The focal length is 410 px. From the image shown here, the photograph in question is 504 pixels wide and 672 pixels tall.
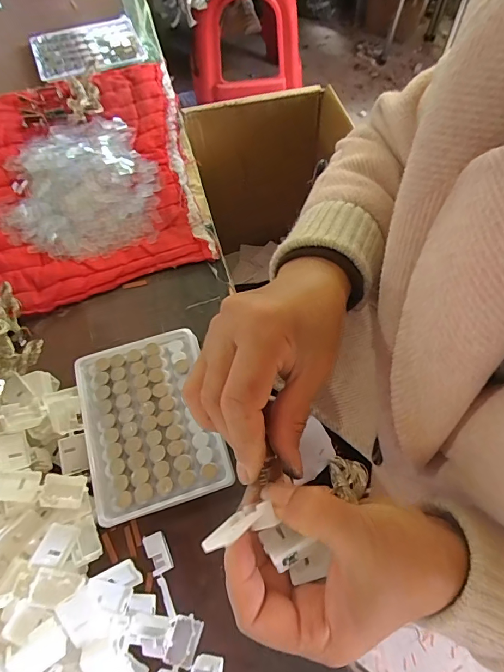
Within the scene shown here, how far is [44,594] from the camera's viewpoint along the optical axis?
0.795 ft

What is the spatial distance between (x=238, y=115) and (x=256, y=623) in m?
0.881

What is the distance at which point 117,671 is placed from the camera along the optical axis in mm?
238

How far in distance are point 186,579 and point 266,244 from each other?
1034mm

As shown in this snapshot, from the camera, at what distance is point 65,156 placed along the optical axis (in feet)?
1.434

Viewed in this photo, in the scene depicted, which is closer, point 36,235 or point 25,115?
point 36,235

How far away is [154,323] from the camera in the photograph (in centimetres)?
37.0

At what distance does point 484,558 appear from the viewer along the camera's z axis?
198 millimetres

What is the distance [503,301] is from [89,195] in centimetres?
39.1

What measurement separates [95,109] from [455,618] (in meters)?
0.569

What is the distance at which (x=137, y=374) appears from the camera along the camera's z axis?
0.324 metres

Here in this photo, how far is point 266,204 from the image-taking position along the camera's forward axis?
3.562ft

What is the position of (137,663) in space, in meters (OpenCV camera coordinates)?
(-0.070, 0.200, 0.250)

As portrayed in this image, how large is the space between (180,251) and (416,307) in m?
0.247

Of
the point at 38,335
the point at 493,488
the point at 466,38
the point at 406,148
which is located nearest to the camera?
the point at 466,38

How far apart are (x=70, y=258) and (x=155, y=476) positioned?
0.227 meters

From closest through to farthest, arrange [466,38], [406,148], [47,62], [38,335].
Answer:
[466,38], [406,148], [38,335], [47,62]

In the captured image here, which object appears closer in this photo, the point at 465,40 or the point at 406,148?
the point at 465,40

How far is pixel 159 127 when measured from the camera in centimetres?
47.1

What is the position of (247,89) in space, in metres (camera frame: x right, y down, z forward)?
(-0.011, -0.846, 1.436)

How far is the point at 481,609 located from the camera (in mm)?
193

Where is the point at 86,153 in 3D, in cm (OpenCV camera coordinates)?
(-17.0, -19.0, 44.3)
